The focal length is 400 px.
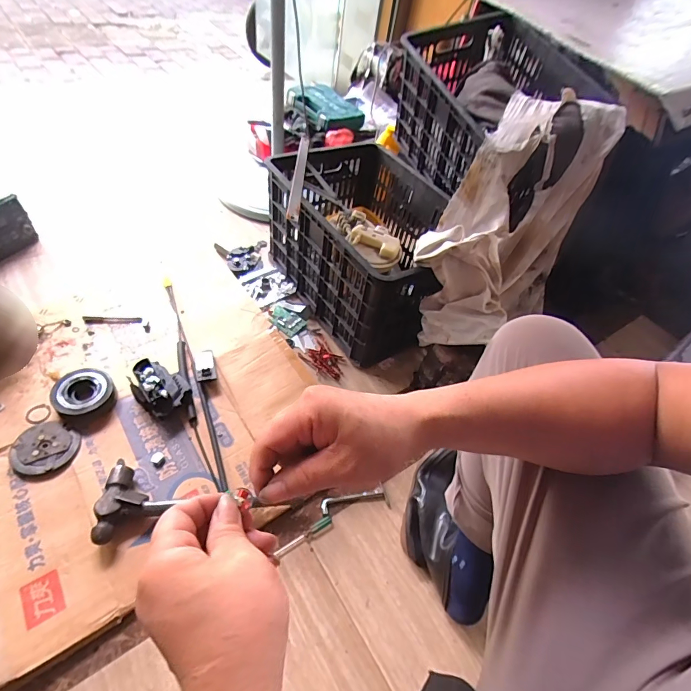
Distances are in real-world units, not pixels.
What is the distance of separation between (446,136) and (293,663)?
1.137 metres

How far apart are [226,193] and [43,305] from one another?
0.643 m

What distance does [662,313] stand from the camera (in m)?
1.349

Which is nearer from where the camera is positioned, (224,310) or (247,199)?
(224,310)

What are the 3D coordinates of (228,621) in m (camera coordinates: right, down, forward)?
(-0.057, 0.135, 0.195)

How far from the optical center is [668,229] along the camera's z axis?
1342mm

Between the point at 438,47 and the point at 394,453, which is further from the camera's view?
the point at 438,47

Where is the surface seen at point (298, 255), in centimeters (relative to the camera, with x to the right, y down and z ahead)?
(-11.8, -22.9, 101.4)

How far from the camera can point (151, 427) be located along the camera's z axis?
2.571ft

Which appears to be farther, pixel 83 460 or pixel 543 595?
pixel 83 460

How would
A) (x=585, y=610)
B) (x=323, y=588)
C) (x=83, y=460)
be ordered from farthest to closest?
(x=83, y=460) > (x=323, y=588) > (x=585, y=610)

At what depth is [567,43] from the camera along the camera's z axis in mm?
1056

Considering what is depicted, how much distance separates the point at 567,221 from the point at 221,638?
106.9 centimetres

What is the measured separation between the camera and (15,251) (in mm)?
1041

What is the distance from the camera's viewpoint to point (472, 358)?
2.659ft

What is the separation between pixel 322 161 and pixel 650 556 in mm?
1042

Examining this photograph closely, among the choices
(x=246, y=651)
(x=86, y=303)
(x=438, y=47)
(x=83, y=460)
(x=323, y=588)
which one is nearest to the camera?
(x=246, y=651)

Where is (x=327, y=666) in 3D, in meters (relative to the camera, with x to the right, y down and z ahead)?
(-0.027, 0.471, 0.586)

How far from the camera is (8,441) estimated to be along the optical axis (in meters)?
0.726

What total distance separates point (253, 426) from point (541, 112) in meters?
0.926

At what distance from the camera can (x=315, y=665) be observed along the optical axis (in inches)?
23.17

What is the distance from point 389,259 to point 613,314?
1000 mm

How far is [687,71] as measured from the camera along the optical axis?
96.1 centimetres
